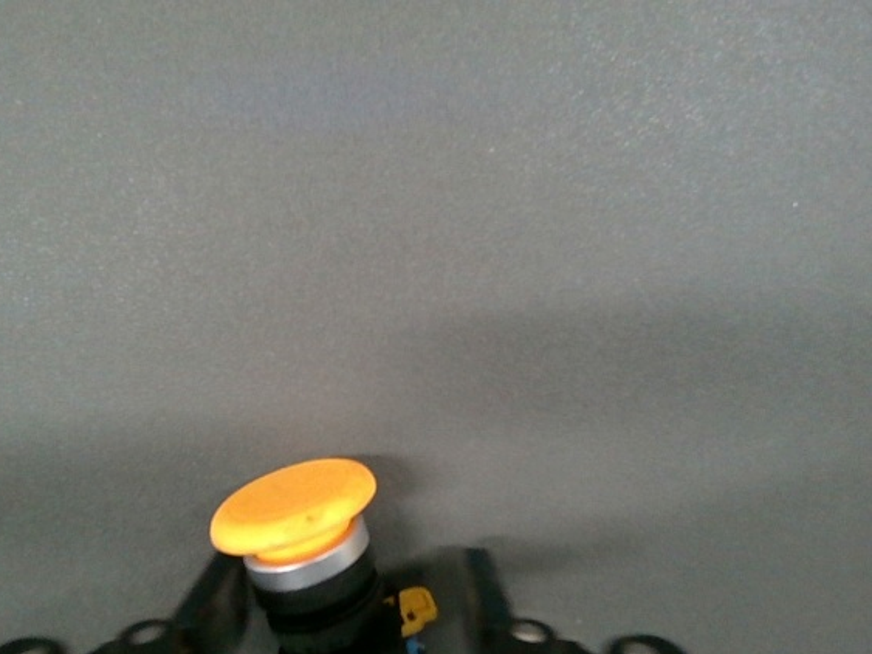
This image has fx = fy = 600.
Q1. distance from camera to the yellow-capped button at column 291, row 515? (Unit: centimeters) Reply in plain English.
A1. Measured from the camera, the yellow-capped button at column 291, row 515 is 13.7 cm away.

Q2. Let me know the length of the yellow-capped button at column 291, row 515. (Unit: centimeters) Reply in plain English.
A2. The longest side of the yellow-capped button at column 291, row 515 is approximately 4.0 cm.

